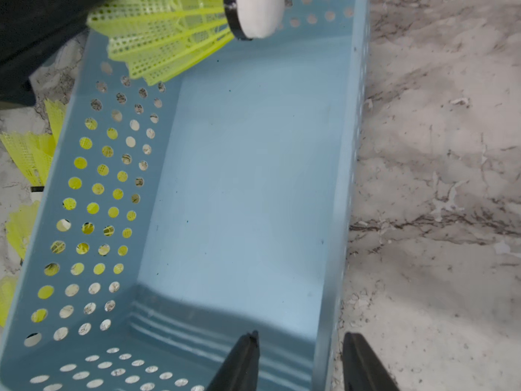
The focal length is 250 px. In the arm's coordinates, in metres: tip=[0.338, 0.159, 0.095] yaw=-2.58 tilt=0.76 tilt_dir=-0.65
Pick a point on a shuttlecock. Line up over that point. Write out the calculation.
Shuttlecock: at (166, 26)
Where the gripper would land: (334, 316)
Gap right in the image ≈ -0.049 m
Gap up in the image ≈ 0.124 m
Image right, in the arm's axes = (cos(yaw), sin(yaw)) = (cos(-2.58), sin(-2.58)) = (-0.846, -0.533)
Image up, in the arm's axes = (-sin(yaw), cos(yaw)) = (0.533, -0.846)
Move = gap right · image right + gap up · image up = -0.049 · (-0.846, -0.533) + 0.124 · (0.533, -0.846) = (0.108, -0.079) m
Goal = tip + move = (0.338, 0.159) + (0.108, -0.079) = (0.446, 0.080) m
Distance to move = √(0.108² + (-0.079)²) = 0.134 m
Lined up already (within 0.02 m)? 0.134 ≥ 0.02, so no
